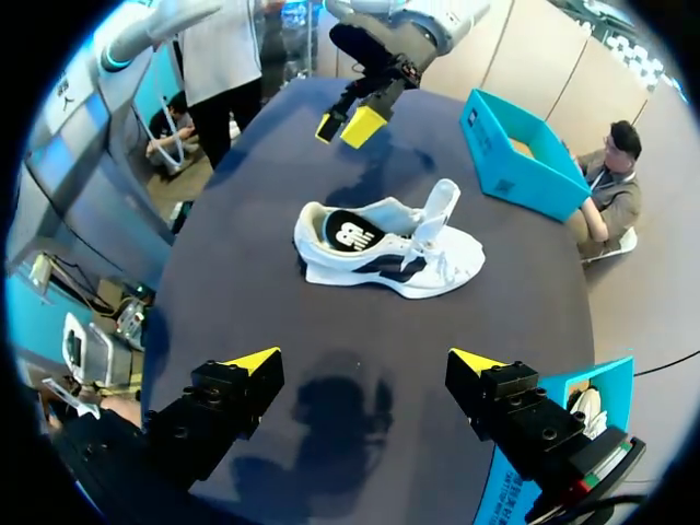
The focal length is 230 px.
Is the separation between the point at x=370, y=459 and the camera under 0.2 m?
no
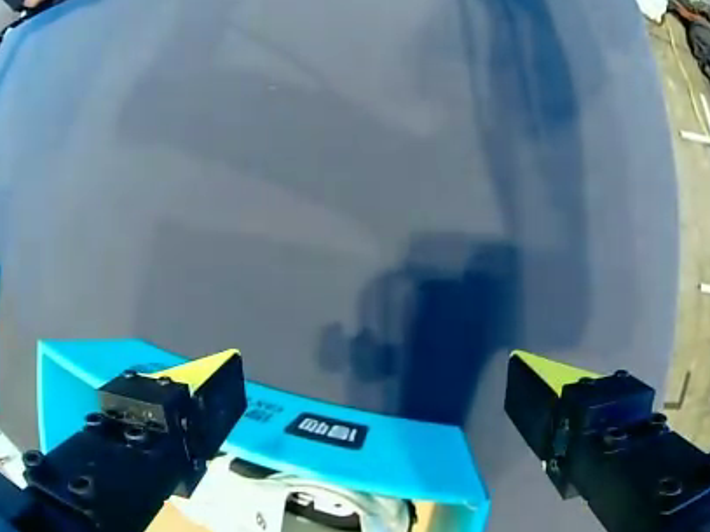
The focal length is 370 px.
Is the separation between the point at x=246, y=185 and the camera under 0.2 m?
no
